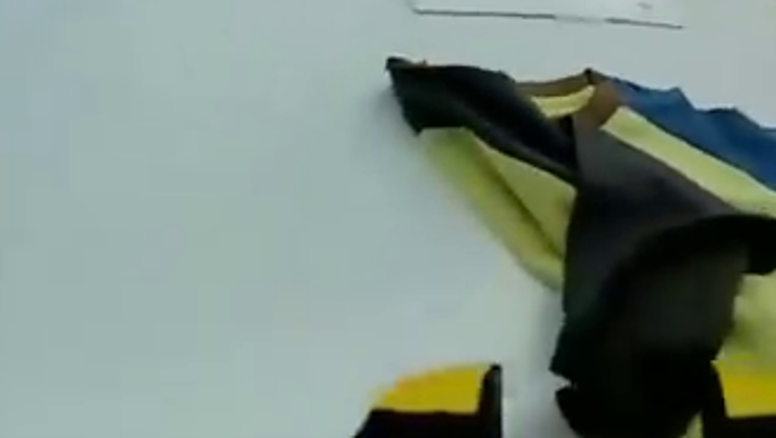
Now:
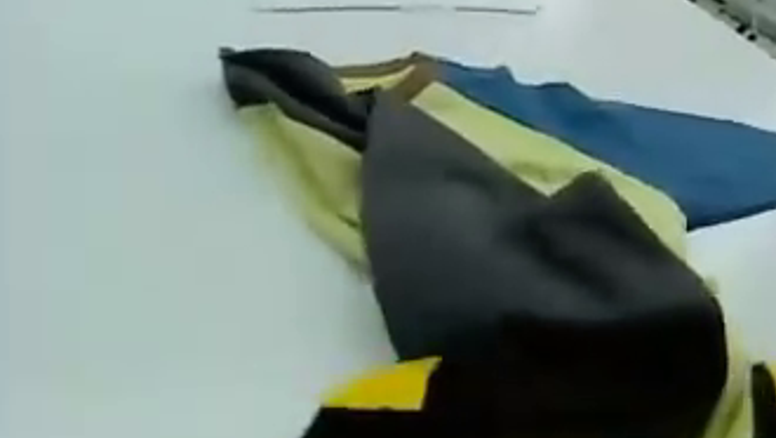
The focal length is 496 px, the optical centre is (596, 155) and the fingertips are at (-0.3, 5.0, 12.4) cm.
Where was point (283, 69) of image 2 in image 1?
[473, 88]
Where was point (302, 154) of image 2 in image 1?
[503, 180]
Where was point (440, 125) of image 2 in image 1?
[646, 156]
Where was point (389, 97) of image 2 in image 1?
[582, 122]
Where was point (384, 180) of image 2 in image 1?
[607, 213]
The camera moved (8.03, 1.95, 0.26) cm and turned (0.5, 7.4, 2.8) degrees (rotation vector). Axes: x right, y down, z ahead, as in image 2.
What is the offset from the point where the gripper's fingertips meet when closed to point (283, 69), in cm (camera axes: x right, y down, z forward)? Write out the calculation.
In image 1: (473, 88)
Lens distortion: too large to triangulate
Estimated depth ≈ 22.8 cm
Right of the camera ≈ -17.1 cm
Down from the camera ≈ -4.7 cm
Offset = (right, down, depth) - fingertips = (-17.1, -4.7, 22.8) - (-0.3, 5.0, 12.4) = (-16.8, -9.7, 10.4) cm
If I closed now, would that point be between the fingertips? no
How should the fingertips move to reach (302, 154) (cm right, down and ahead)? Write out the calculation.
In image 1: (503, 180)
Lens distortion: too large to triangulate
Estimated depth ≈ 21.5 cm
Right of the camera ≈ -14.6 cm
Down from the camera ≈ -0.1 cm
Offset = (right, down, depth) - fingertips = (-14.6, -0.1, 21.5) - (-0.3, 5.0, 12.4) = (-14.3, -5.1, 9.1) cm
If I closed now, would that point be between the fingertips? no
